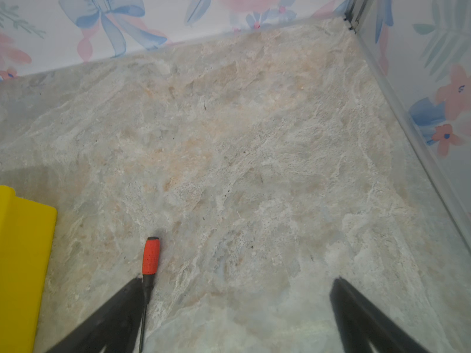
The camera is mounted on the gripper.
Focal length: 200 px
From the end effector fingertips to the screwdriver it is 20 cm.
